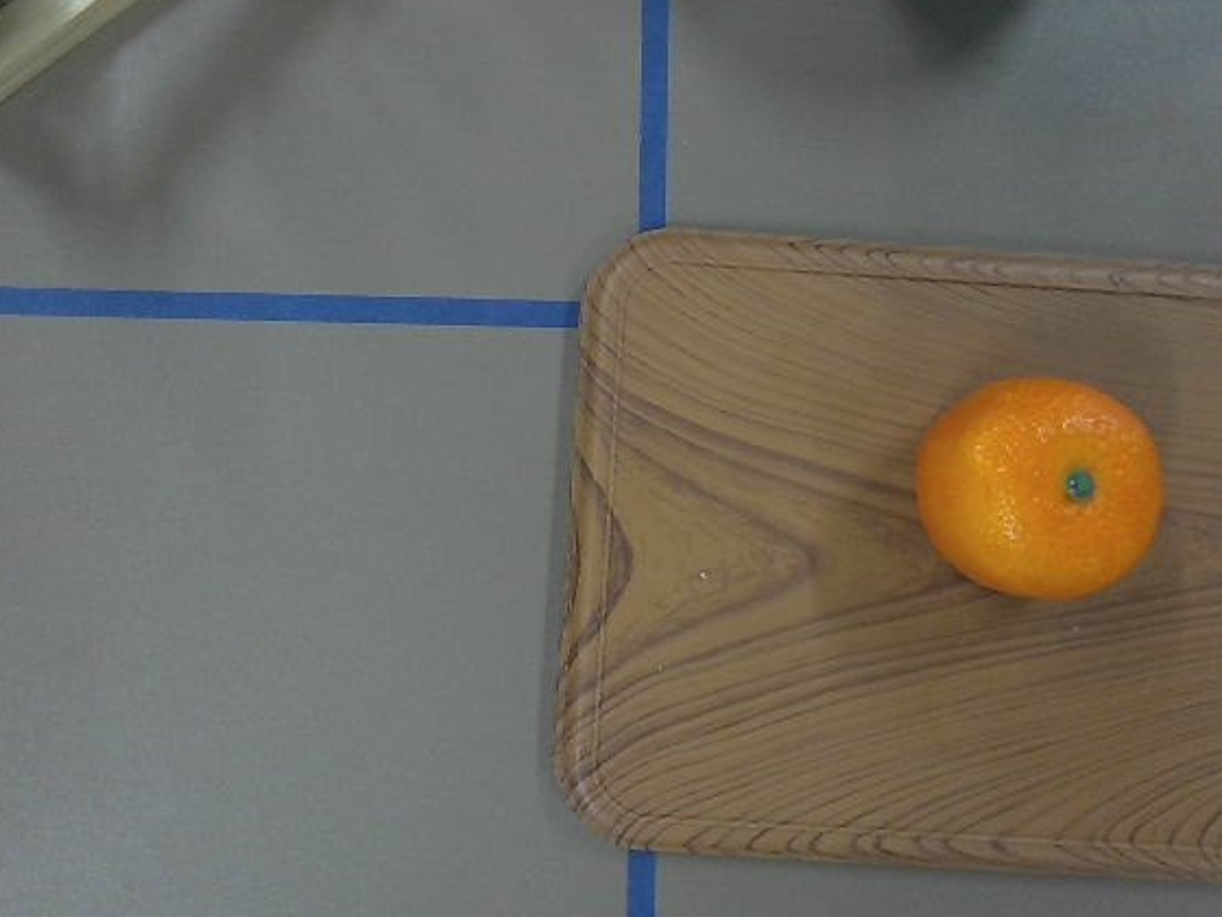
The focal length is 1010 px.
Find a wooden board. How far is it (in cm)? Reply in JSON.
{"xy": [797, 721], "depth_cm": 35.0}
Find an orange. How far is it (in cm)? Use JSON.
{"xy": [1039, 487], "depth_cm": 30.7}
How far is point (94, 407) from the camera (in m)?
0.365
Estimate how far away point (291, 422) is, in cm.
36.6
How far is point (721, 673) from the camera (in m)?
0.351
